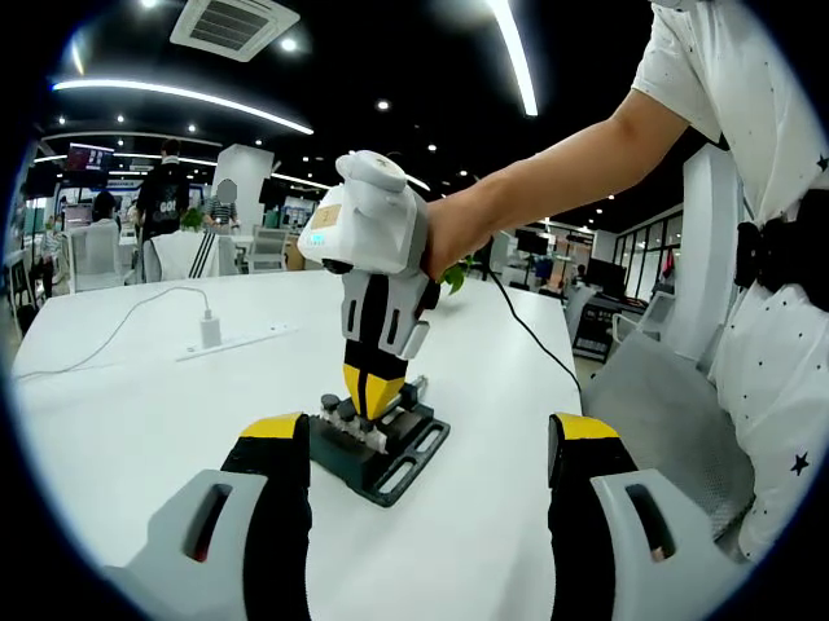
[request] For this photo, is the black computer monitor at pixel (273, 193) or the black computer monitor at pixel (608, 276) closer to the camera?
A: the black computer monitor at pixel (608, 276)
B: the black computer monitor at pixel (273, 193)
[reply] A
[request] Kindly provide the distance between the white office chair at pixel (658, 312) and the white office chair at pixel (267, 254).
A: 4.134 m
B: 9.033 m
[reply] A
